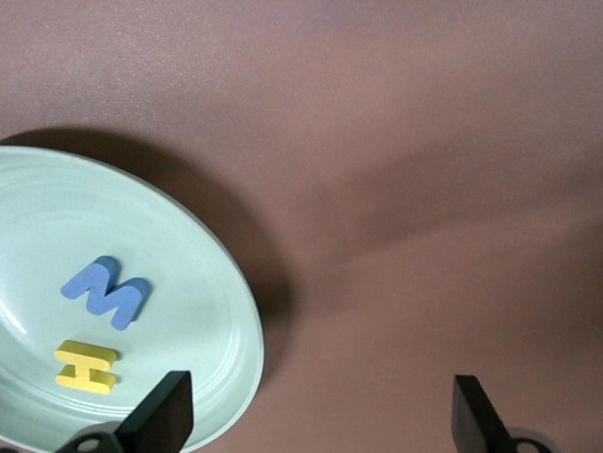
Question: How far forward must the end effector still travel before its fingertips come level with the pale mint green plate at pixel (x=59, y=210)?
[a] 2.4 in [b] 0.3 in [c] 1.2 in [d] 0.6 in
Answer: a

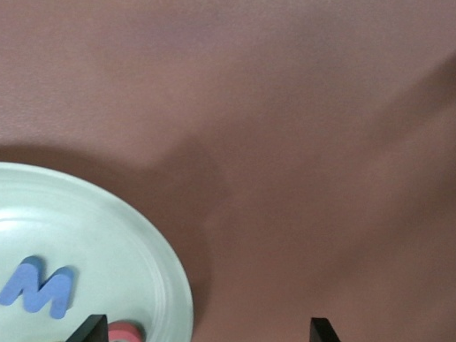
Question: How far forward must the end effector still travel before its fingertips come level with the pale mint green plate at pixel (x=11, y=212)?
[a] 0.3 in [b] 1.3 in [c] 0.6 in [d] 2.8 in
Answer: b

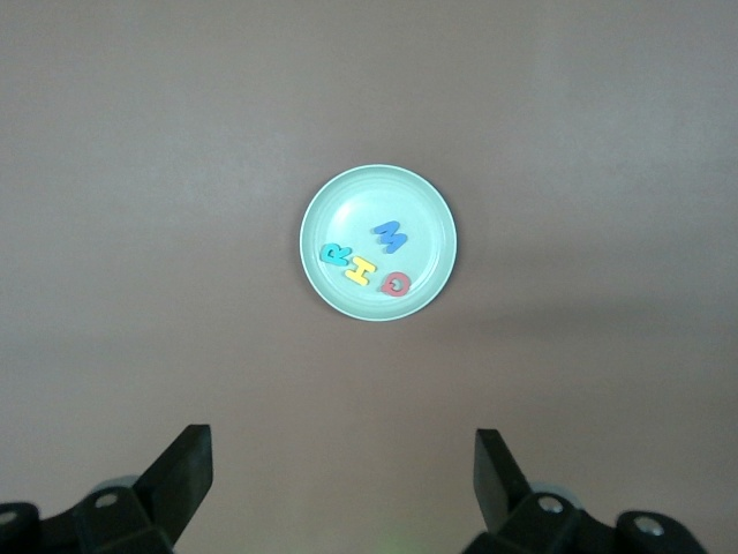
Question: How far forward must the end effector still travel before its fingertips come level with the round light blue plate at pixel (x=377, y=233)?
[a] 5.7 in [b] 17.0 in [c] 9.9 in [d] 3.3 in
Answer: b

